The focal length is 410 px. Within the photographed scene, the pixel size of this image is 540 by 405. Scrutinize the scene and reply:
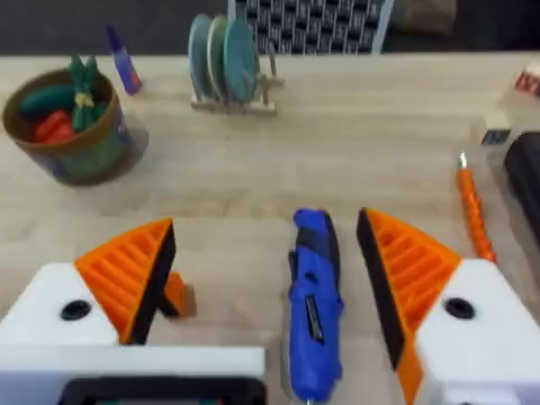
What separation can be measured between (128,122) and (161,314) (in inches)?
12.07

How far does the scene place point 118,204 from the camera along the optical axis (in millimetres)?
528

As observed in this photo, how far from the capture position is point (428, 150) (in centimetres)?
55.5

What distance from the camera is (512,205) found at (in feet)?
1.655

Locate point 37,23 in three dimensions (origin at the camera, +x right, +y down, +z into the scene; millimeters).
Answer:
(-1347, -1041, 2319)

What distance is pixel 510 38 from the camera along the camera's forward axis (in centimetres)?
201.4

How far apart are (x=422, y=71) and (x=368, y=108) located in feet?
0.397

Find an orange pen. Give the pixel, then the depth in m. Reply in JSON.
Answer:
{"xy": [470, 208], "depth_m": 0.490}

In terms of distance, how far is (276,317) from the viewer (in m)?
0.442

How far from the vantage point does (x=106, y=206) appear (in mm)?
526

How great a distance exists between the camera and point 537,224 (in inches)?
18.24

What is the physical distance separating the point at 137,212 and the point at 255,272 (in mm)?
174

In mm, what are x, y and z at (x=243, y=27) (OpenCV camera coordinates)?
(-36, -235, 548)

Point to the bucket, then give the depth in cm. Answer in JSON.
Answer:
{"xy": [71, 124], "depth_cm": 51.5}

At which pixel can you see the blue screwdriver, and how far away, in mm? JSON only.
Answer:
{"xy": [313, 304], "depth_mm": 406}

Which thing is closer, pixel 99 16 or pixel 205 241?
pixel 205 241

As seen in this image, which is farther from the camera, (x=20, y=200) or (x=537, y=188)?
(x=20, y=200)

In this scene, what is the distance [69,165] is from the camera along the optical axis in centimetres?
49.6

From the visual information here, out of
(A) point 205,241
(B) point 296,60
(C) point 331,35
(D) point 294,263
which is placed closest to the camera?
(D) point 294,263

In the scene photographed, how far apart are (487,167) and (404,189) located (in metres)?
0.115
